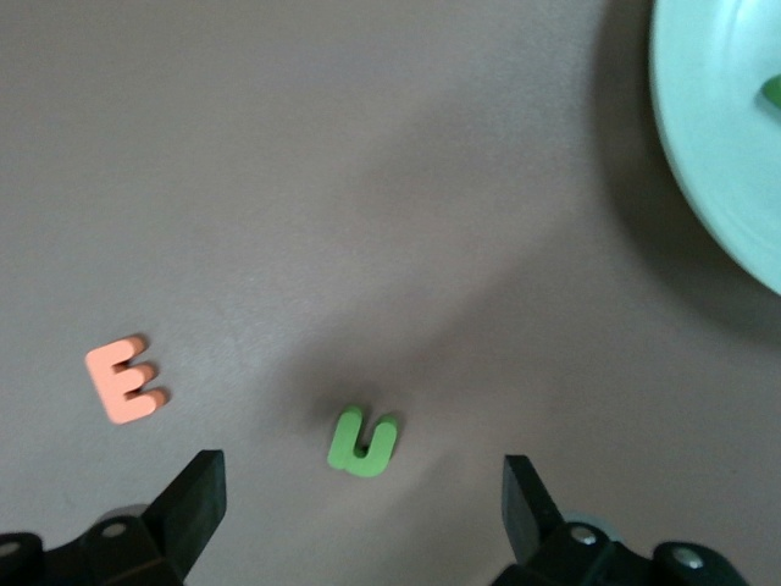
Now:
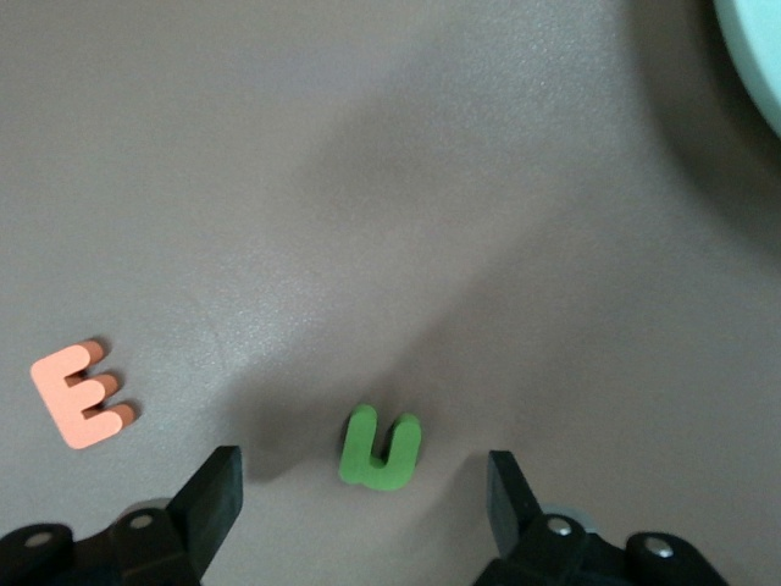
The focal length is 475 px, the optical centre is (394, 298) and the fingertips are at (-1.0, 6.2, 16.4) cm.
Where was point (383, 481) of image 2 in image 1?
[363, 469]
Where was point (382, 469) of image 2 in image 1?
[363, 459]
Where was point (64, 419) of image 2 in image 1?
[109, 399]
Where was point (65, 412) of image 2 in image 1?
[110, 393]
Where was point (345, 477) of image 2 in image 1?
[332, 463]
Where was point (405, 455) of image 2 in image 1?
[382, 449]
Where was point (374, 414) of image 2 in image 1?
[359, 414]
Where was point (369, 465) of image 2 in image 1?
[352, 455]
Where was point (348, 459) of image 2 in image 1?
[335, 449]
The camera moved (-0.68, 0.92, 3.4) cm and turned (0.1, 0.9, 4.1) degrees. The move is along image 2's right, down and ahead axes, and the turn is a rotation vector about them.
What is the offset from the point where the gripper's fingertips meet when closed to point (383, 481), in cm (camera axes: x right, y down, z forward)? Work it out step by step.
Same point in image 1: (363, 469)
Lens distortion: small
Corrected for the turn = (363, 469) rotated by (-0.1, -0.9, -4.1) degrees = (368, 472)
Shift in x = 368 - 383 = -15 px
Pixels from centre = 368 - 394 = -26 px
Depth = (focal length * move right - pixels from centre * move ahead) / shift = (475 * (-0.68) - (-26) * 3.4) / (-15) = (-323 - (-88.4)) / (-15) = -234.6 / (-15) = 15.6 cm
Right of the camera = (x - centre x) * depth / focal length = (383 - 394) * 15.6 / 475 = -0.4 cm
Down from the camera = (y - centre y) * depth / focal length = (481 - 298) * 15.6 / 475 = 6.0 cm
Offset = (right, down, depth) - fingertips = (-0.4, 6.0, 15.6) - (-1.0, 6.2, 16.4) = (0.6, -0.2, -0.8) cm
Is that point where the fingertips would close? yes
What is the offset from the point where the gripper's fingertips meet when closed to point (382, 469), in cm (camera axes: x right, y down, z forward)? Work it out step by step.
Same point in image 1: (363, 459)
Lens distortion: small
Corrected for the turn = (363, 459) rotated by (-0.1, -0.9, -4.1) degrees = (367, 462)
Shift in x = 367 - 382 = -15 px
Pixels from centre = 367 - 394 = -27 px
Depth = (focal length * move right - pixels from centre * move ahead) / shift = (475 * (-0.68) - (-27) * 3.4) / (-15) = (-323 - (-91.8)) / (-15) = -231.2 / (-15) = 15.4 cm
Right of the camera = (x - centre x) * depth / focal length = (382 - 394) * 15.4 / 475 = -0.4 cm
Down from the camera = (y - centre y) * depth / focal length = (469 - 298) * 15.4 / 475 = 5.5 cm
Offset = (right, down, depth) - fingertips = (-0.4, 5.5, 15.4) - (-1.0, 6.2, 16.4) = (0.6, -0.7, -1.0) cm
Is that point where the fingertips would close? yes
